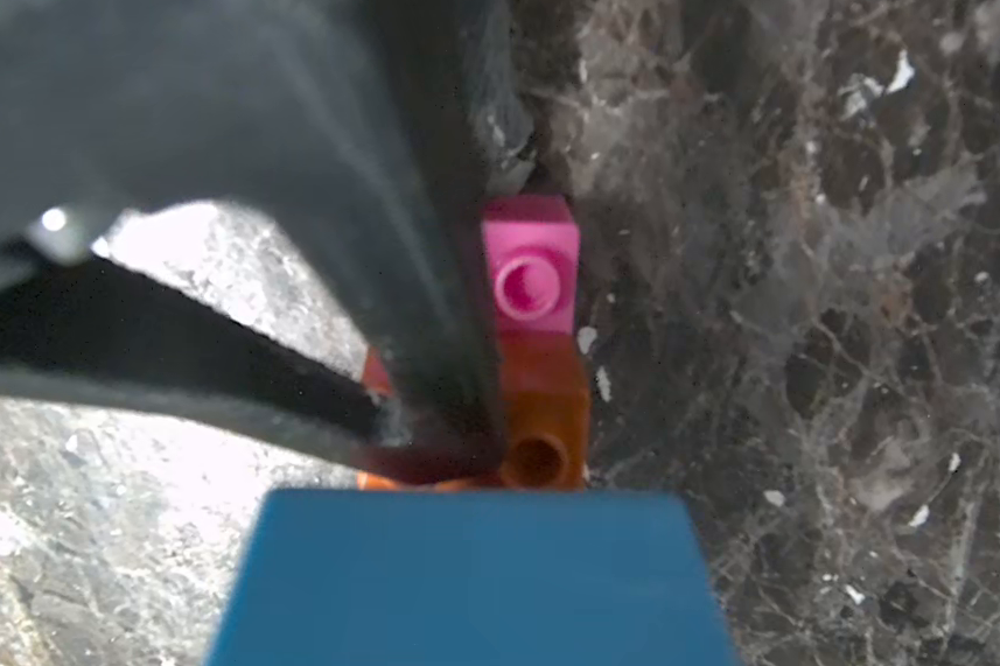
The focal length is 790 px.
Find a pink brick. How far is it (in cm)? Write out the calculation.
Pixel: (528, 222)
Edge pixels: (530, 196), (530, 331)
Span in pixels = 331 - 196 = 135 px
True span ≈ 1.9 cm
Depth = focal length × true span / span in pixels = 790 × 1.9 / 135 = 11.1 cm
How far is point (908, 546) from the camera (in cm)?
15.9
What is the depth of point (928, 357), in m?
0.145
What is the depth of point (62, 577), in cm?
16.4
